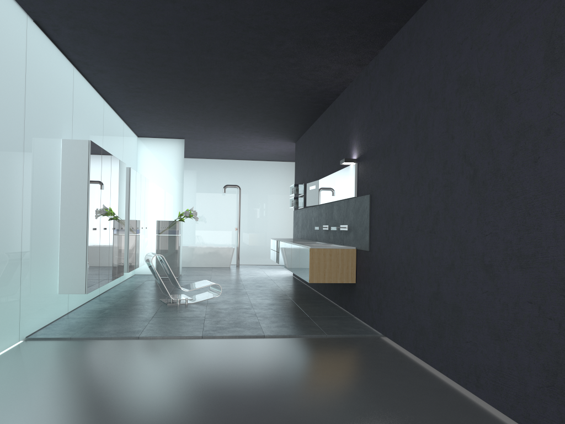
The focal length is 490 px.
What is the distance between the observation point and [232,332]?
250 inches

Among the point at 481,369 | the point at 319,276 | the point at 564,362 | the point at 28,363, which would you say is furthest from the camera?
the point at 319,276

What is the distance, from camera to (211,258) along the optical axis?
1629 centimetres

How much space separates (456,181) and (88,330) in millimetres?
4794

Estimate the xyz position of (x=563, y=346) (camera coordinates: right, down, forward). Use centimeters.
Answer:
(174, 77, 303)

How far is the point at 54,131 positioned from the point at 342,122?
15.2 ft

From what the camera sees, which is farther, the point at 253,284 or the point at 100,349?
the point at 253,284

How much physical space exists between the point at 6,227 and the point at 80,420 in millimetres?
2711

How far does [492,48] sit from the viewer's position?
390cm

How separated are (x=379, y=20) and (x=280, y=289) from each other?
650 centimetres

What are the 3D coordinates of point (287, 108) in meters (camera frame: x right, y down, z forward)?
(0.11, -2.32, 9.94)

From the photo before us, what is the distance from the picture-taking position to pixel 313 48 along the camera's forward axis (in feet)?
21.6

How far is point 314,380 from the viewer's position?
14.6ft

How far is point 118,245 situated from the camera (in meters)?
9.19

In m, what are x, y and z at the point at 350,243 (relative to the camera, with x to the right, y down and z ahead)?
(1.10, 0.33, 7.87)

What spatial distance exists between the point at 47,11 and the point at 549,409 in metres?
6.20

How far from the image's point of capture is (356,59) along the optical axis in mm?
7005

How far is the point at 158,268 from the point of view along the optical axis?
12.7 m

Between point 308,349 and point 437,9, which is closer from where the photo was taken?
point 437,9

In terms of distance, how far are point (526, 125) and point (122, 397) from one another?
3.69m

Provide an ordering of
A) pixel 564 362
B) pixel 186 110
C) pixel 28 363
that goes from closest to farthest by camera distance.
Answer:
pixel 564 362 → pixel 28 363 → pixel 186 110

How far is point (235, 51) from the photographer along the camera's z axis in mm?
6765
